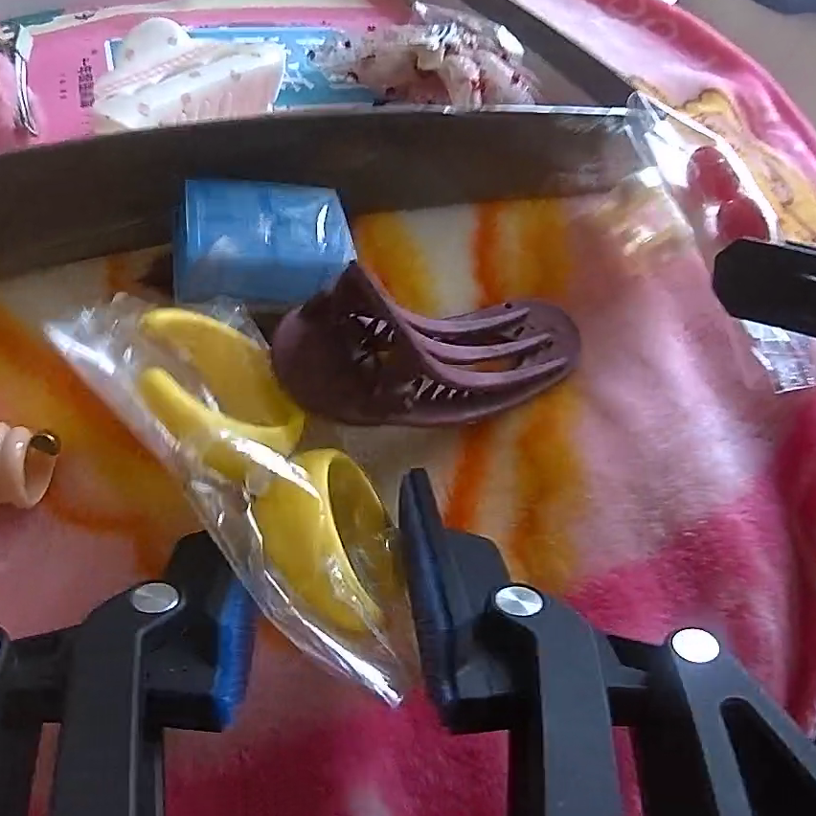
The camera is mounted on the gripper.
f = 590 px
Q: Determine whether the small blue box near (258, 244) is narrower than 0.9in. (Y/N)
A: N.
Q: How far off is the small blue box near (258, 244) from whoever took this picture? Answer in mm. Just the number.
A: 135
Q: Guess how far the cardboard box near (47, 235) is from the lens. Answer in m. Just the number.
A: 0.140
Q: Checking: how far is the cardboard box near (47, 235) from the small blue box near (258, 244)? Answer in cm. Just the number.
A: 5.8
